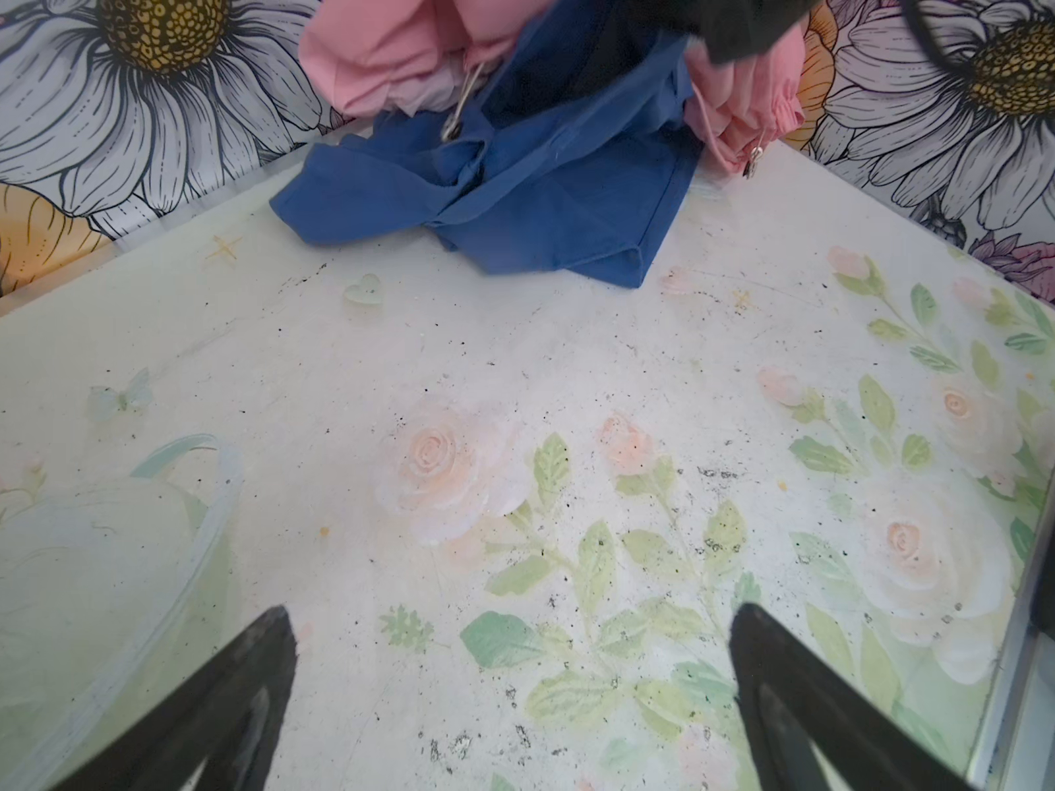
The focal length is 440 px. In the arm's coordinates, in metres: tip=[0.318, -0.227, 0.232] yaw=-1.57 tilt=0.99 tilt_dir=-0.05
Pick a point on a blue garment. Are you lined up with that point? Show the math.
Blue garment: at (581, 196)
Where the gripper would land if lowered straight down: (490, 650)
Error right in the image ~ 0.086 m
Error up in the image ~ 0.376 m
Image right, in the arm's axes = (cos(yaw), sin(yaw)) = (cos(-1.57), sin(-1.57)) = (0.001, -1.000)
Image up, in the arm's axes = (-sin(yaw), cos(yaw)) = (1.000, 0.001)
Move = error right * image right + error up * image up = 0.086 * (0.001, -1.000) + 0.376 * (1.000, 0.001) = (0.376, -0.086) m
New position = tip + move = (0.318, -0.227) + (0.376, -0.086) = (0.694, -0.313) m
Length of the move = sqrt(0.376**2 + (-0.086)**2) = 0.386 m
Lined up (within 0.02 m)? 0.386 >= 0.02, so no
